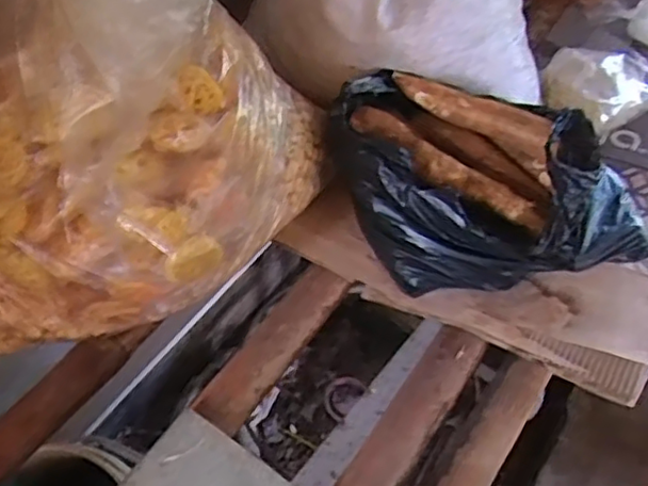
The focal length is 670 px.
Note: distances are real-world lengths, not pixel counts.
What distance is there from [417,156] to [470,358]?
0.22 meters

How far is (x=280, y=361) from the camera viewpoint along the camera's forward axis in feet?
2.36

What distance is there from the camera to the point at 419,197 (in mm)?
702

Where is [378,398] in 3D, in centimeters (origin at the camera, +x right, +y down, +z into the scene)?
(8.6, 24.5, 108.2)

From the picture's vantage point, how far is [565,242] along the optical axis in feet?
2.27

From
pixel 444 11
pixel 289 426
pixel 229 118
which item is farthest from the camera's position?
pixel 289 426

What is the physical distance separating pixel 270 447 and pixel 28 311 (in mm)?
1030

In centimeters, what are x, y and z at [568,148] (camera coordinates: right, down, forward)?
(25.6, -10.0, 72.4)

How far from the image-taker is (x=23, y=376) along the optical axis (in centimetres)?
103.9

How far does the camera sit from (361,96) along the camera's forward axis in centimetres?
74.1

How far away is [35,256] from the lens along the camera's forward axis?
0.60m

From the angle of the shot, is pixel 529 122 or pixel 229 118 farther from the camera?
pixel 529 122

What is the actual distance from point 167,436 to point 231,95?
337 mm

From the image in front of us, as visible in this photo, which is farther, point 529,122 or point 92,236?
point 529,122

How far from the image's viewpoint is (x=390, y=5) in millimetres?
749

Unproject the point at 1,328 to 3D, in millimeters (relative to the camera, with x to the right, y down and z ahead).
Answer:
(-343, 91, 697)

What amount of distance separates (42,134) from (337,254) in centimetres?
35.2

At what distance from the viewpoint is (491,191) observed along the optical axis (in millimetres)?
731

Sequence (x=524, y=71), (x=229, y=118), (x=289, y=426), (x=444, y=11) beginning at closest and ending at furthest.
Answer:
(x=229, y=118) < (x=444, y=11) < (x=524, y=71) < (x=289, y=426)

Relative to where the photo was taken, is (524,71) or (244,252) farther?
(524,71)

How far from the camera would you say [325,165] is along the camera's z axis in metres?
0.81

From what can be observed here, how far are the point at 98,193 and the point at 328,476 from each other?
621 mm

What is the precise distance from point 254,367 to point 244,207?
17.6 centimetres
